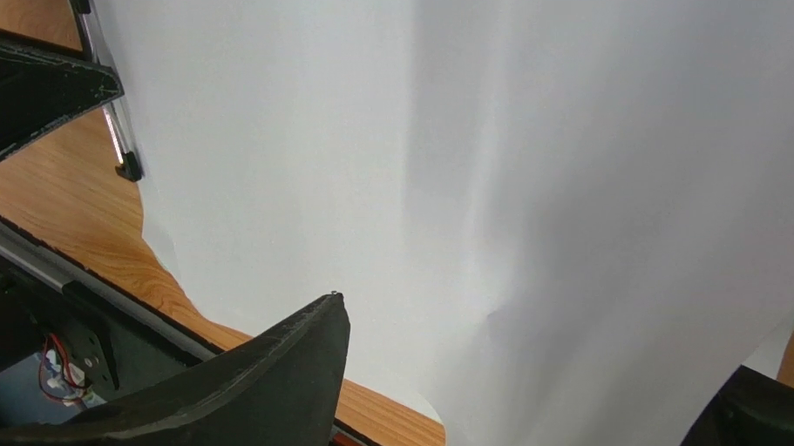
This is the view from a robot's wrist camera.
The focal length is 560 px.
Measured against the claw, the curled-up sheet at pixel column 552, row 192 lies right.
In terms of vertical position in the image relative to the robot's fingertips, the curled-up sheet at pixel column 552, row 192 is further up.
